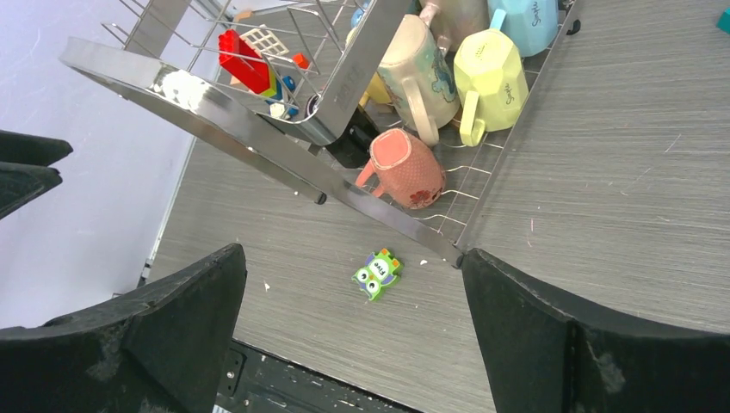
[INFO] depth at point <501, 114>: 458 mm.
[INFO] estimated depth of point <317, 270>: 613 mm.
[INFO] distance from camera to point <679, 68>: 466 mm.
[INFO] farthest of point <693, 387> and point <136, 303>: Point <136, 303>.
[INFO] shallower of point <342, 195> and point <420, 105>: Point <342, 195>.
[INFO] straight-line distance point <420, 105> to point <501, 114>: 101 mm.
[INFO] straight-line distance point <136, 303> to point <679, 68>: 627 mm.
